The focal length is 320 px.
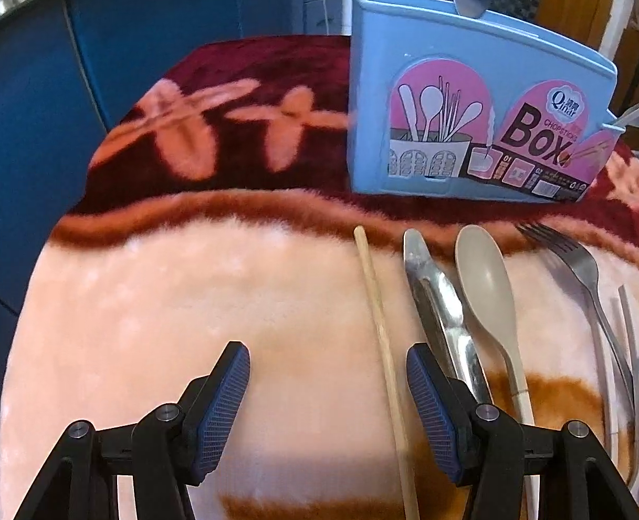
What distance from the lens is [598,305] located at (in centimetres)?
12.3

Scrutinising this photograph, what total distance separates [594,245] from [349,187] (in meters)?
0.17

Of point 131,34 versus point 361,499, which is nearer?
point 361,499

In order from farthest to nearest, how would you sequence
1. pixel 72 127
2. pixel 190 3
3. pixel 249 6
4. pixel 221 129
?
pixel 249 6 → pixel 190 3 → pixel 72 127 → pixel 221 129

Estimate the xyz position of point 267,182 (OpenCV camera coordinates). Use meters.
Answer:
(-0.032, -0.047, 0.191)

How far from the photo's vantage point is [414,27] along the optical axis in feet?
0.34

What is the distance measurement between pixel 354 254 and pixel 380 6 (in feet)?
0.37

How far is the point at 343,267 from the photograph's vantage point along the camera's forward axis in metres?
0.15

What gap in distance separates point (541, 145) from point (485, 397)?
0.14 metres

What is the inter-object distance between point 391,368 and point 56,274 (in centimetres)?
19.4

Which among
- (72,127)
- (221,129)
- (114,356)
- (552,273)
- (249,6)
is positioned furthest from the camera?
(249,6)

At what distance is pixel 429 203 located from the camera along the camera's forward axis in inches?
6.92

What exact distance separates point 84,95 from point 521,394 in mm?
697

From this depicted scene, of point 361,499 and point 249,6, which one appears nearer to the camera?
point 361,499

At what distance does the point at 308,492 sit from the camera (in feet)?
0.31

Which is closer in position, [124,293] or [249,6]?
[124,293]

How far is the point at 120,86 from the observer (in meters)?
0.48

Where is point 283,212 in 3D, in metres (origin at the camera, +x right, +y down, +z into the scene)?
(-0.019, -0.025, 0.168)

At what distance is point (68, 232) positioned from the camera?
0.17m

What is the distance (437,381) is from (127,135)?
0.28 metres

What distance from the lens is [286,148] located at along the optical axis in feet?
0.68

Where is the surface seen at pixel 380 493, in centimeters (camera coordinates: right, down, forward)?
(2.1, 8.4, 9.4)

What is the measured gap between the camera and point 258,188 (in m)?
0.18
